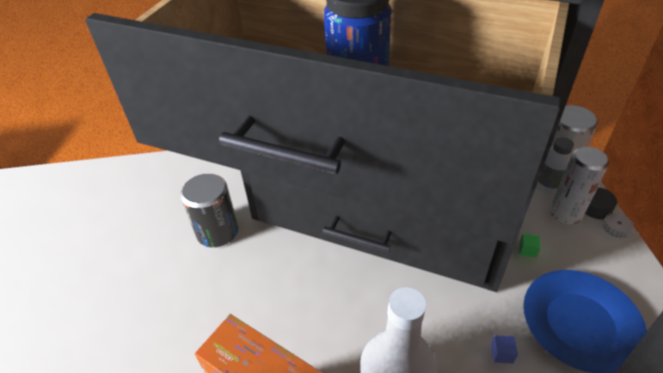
Input: How far is the cube at <504, 349> from where the picture was taken?
Output: 65.7 cm
Input: Looking at this photo, what's the depth of the bottle at <400, 357>?
Output: 43.7 cm
Input: distance from camera to the jar at <359, 20>?
Output: 46.0 cm
Input: what depth is the gear at <617, 225> at
Output: 81.0 cm
Input: Which has more distance from the camera: the spot at pixel <191, 316> or the spot at pixel <619, 190>?
Output: The spot at pixel <619, 190>
Input: depth of the spot at pixel <87, 174>
Output: 97.1 cm
